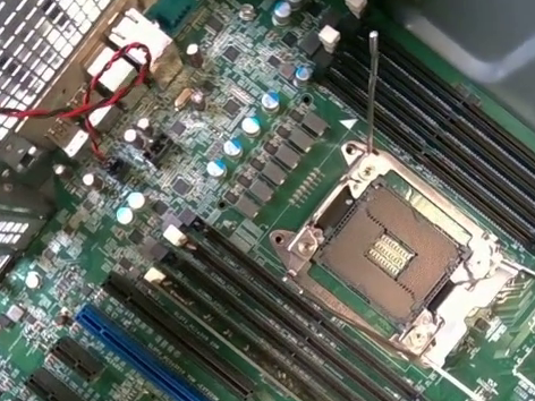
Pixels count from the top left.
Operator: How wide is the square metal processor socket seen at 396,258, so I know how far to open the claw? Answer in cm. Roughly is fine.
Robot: About 6 centimetres.
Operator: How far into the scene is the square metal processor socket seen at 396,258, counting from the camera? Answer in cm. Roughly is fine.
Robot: About 22 centimetres.
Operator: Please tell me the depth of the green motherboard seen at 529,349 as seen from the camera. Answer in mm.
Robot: About 220 millimetres.
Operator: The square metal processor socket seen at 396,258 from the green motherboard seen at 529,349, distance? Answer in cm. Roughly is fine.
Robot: About 8 centimetres.
